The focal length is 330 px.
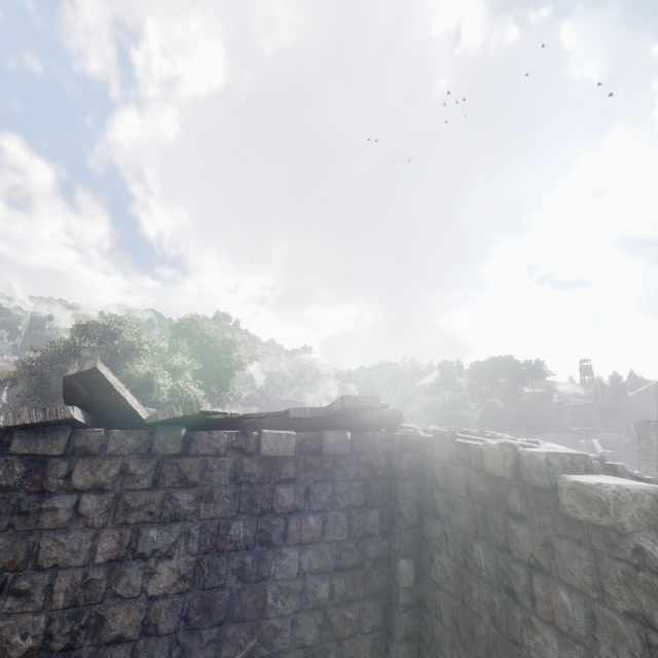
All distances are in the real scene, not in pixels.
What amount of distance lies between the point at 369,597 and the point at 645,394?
8004 centimetres

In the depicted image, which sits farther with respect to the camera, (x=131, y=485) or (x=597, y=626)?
(x=131, y=485)

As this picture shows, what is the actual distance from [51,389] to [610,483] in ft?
60.7

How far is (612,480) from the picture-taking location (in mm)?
3139

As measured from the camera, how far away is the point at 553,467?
11.2 ft

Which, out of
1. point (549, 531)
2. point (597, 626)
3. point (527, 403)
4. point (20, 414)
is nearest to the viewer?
point (597, 626)

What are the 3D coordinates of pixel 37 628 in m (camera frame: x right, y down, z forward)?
(-3.28, 3.37, 3.70)

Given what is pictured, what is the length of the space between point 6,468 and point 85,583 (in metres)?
1.67

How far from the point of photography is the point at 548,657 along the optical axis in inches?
126

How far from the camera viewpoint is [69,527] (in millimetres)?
4000

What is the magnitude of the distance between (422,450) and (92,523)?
4763mm

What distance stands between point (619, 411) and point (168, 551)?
85.7m

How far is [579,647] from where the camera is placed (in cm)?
297

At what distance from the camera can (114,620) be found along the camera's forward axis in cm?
395

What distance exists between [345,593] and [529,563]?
9.05ft

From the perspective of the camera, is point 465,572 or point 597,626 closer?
point 597,626

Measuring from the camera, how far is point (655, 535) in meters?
2.74

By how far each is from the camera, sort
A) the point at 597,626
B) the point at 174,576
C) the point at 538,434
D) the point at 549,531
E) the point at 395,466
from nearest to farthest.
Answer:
the point at 597,626
the point at 549,531
the point at 174,576
the point at 395,466
the point at 538,434

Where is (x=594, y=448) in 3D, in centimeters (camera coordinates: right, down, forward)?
(3764, 1696, 4659)

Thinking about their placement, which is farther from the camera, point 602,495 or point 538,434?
point 538,434

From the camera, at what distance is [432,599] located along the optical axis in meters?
4.74

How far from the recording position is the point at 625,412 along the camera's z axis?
6078 centimetres

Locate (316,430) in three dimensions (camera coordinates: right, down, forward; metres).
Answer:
(-0.22, 1.77, 5.75)
